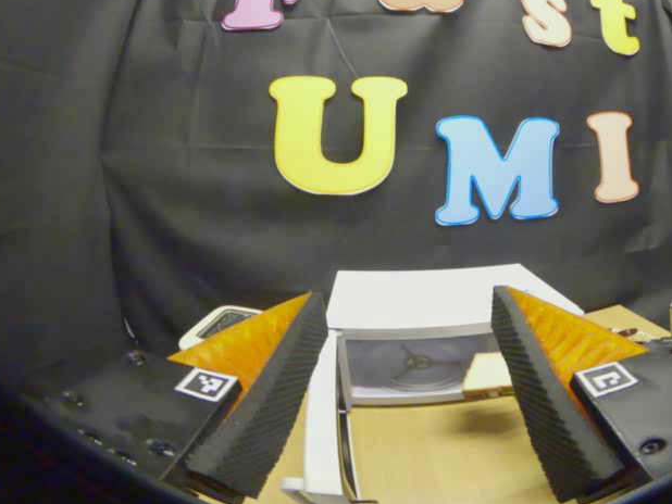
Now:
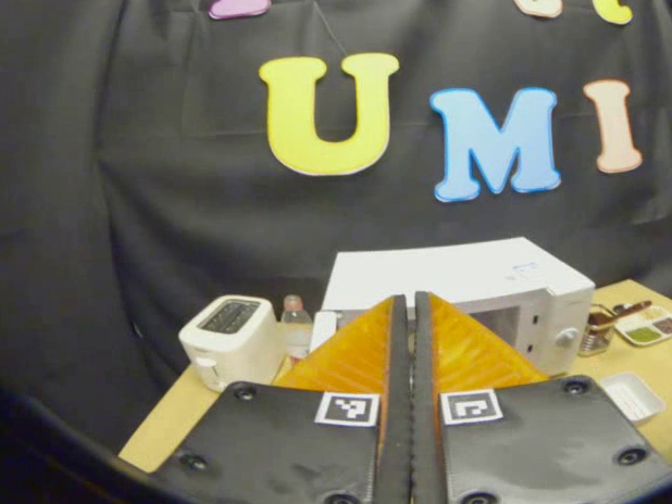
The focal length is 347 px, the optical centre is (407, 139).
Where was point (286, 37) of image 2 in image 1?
[297, 53]
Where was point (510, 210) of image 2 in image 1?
[507, 236]
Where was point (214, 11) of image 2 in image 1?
[227, 22]
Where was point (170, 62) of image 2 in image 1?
[180, 71]
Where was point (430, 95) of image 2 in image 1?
[436, 120]
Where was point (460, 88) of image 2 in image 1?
[466, 115]
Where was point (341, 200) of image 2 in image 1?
[344, 219]
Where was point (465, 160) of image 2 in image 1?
[467, 186]
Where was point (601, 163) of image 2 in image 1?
[599, 193]
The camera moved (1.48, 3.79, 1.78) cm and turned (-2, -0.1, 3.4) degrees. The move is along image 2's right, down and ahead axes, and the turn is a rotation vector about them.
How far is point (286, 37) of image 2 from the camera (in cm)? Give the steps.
In image 1: (297, 53)
Lens distortion: too large to triangulate
Depth by eye: about 86.8 cm
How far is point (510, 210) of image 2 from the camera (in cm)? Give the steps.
In image 1: (507, 236)
Lens distortion: too large to triangulate
Depth by eye: about 89.5 cm
